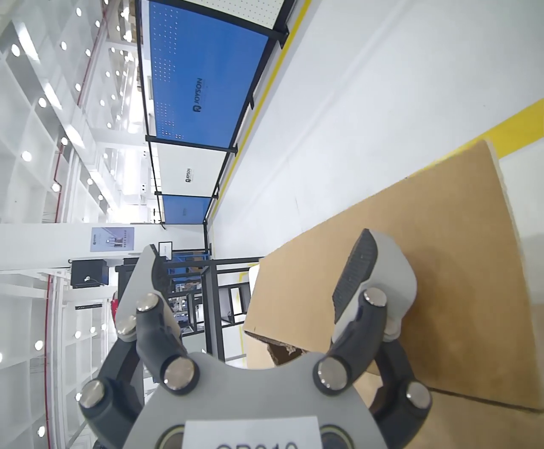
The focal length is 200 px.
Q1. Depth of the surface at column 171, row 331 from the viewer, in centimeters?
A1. Close to 7.4 centimeters.

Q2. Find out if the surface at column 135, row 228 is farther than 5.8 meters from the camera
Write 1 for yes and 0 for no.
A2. 0

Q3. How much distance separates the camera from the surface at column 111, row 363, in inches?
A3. Roughly 2.6 inches.

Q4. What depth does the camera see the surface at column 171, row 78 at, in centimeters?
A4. 179.8 centimeters from the camera.

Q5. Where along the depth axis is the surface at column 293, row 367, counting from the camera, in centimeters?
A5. Maybe 6.1 centimeters.

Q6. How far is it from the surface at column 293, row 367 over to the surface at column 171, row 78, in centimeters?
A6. About 237.4 centimeters, straight-line.

